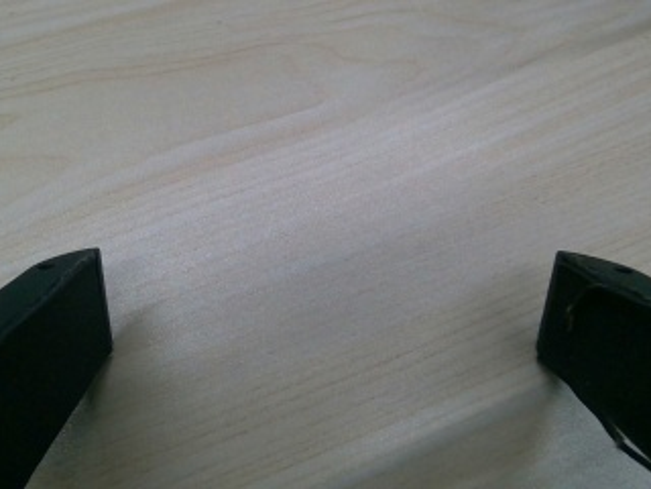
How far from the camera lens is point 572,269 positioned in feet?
0.255

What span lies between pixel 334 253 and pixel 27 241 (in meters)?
0.077

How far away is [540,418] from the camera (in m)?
0.098

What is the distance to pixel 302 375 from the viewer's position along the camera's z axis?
9.7cm

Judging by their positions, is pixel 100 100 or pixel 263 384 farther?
pixel 100 100

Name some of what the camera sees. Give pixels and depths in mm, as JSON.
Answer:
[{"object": "table", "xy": [281, 153], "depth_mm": 122}]

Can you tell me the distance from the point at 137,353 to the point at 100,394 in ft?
0.037

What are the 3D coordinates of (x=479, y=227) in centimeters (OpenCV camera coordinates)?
(3.9, -0.4, 11.6)

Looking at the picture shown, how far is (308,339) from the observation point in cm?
10.1

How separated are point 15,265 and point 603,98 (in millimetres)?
170

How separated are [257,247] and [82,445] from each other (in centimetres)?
5.7

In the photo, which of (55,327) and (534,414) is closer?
(55,327)

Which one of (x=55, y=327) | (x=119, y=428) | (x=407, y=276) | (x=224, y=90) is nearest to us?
(x=55, y=327)

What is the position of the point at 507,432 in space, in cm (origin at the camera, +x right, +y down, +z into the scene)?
(3.8, 4.0, 9.6)

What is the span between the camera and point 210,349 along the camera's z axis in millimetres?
98

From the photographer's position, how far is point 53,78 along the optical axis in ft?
0.419

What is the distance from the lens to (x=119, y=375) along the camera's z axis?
0.093 m

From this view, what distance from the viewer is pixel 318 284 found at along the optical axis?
0.349 ft
